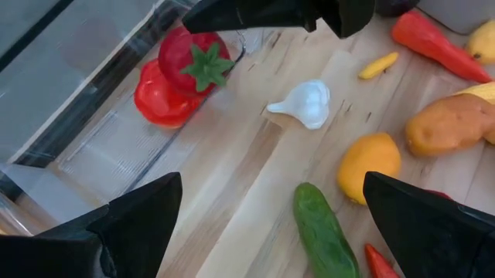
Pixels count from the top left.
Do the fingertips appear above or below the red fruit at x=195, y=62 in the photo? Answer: below
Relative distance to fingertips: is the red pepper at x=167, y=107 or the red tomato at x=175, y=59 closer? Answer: the red tomato
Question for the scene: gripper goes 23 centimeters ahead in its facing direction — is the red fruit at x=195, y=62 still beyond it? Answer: no
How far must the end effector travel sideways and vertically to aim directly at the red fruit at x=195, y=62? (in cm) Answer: 5.8 centimeters to the left / 4.6 centimeters up
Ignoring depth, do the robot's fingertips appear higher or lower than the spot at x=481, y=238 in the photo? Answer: higher
